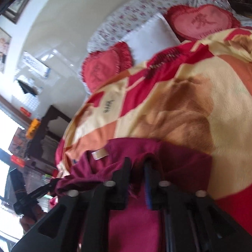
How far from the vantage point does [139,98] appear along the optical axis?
0.876ft

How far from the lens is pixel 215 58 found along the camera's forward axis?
6.43 inches

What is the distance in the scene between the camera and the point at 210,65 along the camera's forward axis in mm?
161

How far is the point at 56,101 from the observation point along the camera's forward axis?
1546 mm

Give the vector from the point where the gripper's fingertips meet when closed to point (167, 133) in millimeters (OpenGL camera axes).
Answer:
(44, 31, -33)

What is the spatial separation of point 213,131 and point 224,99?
0.059 metres

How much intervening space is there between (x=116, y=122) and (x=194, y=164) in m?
0.203

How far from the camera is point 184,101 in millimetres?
165

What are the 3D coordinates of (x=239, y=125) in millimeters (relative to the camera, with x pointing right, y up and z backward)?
(147, 2, -103)

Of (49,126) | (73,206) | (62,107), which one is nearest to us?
(73,206)

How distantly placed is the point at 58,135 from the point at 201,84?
2607 millimetres

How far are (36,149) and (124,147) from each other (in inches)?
59.67

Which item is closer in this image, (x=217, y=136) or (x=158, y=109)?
(x=217, y=136)

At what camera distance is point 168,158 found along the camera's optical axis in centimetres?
13.7

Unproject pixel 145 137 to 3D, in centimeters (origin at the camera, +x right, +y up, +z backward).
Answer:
(3.0, -1.8, -18.4)

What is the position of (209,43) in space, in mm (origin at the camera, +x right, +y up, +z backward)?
(205, 218, -196)

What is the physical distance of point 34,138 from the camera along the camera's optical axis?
1.203m

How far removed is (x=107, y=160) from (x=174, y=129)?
0.502 ft

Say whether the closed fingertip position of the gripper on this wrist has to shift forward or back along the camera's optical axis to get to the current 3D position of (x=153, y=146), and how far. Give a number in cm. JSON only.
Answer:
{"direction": "forward", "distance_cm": 3.2}

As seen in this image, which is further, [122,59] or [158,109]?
[122,59]

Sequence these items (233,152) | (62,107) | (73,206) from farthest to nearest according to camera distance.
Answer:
(62,107) > (233,152) > (73,206)

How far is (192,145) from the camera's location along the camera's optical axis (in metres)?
0.132

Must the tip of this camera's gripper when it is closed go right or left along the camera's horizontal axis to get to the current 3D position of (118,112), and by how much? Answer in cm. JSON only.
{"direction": "left", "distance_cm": 3.3}

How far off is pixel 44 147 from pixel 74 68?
1743 millimetres

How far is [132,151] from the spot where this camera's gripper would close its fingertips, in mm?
62

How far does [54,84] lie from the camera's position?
1.318 m

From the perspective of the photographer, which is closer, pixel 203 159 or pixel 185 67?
pixel 203 159
